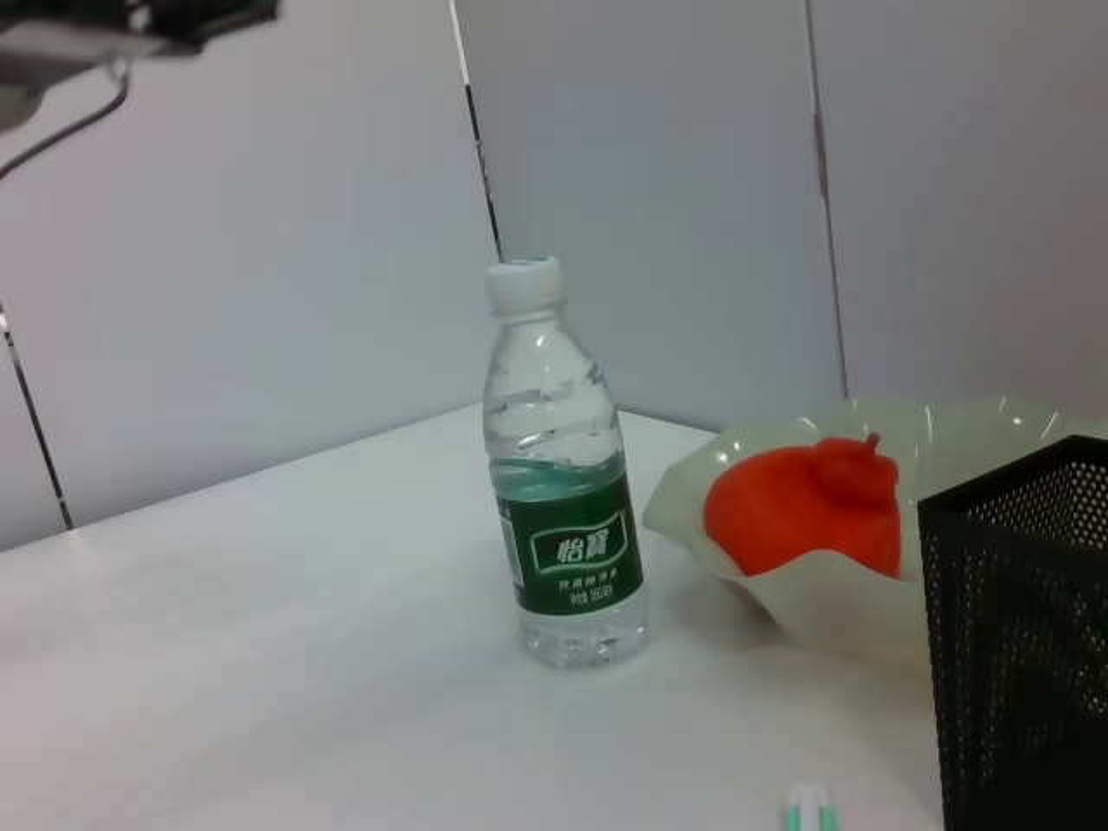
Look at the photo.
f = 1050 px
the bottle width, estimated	0.057m.
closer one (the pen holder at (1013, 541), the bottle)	The pen holder.
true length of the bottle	0.176m.
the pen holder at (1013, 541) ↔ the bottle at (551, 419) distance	0.204m.
